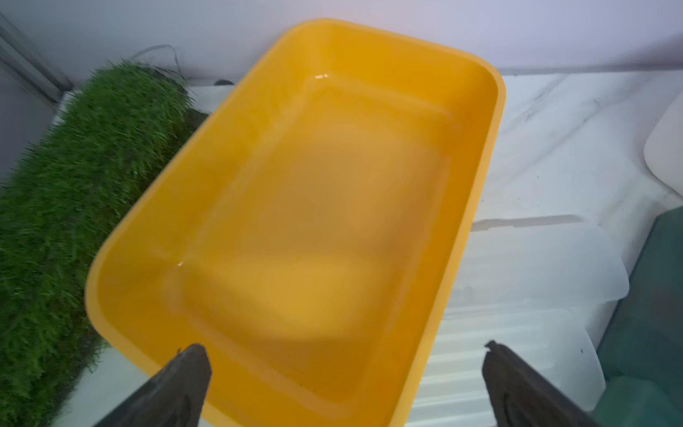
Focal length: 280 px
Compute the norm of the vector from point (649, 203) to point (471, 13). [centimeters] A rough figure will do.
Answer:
29
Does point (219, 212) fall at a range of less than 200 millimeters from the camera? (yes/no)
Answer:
no
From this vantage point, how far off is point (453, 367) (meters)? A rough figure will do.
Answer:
0.25
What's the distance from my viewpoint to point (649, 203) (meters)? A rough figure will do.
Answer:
0.30
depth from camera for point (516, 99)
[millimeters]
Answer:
364
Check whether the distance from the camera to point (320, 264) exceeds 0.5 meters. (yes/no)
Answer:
no
